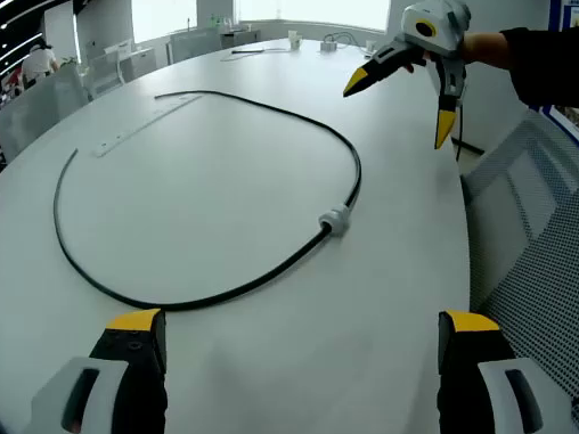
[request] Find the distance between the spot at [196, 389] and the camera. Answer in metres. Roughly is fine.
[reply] Approx. 0.13 metres
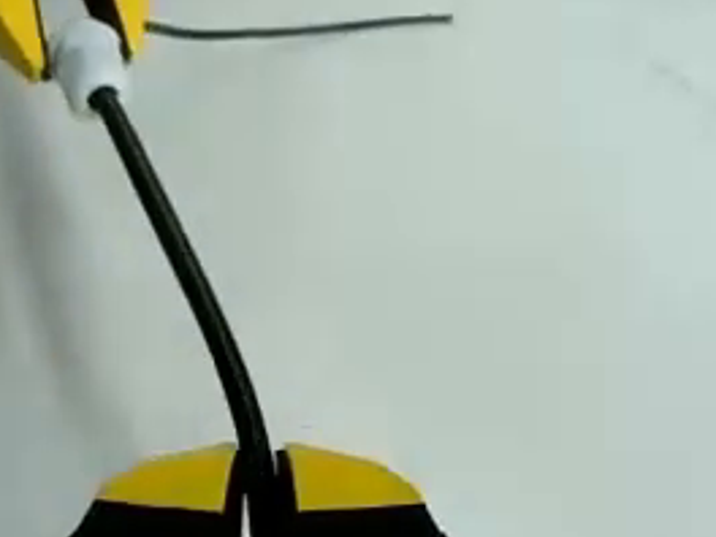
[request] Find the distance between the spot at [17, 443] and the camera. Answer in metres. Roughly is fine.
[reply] Approx. 0.17 metres
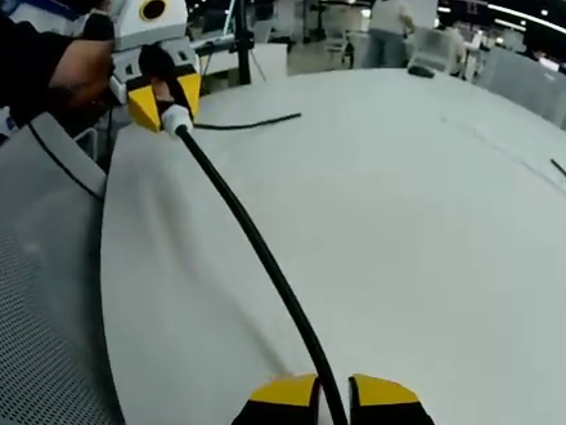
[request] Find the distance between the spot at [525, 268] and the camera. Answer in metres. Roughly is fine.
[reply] Approx. 0.17 metres
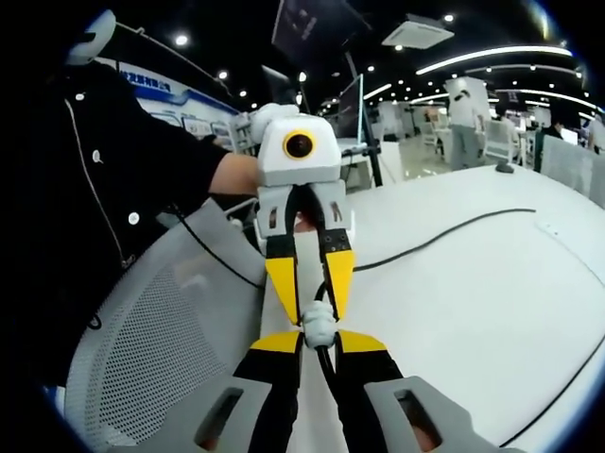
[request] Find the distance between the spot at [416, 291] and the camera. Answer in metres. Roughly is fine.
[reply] Approx. 0.23 metres
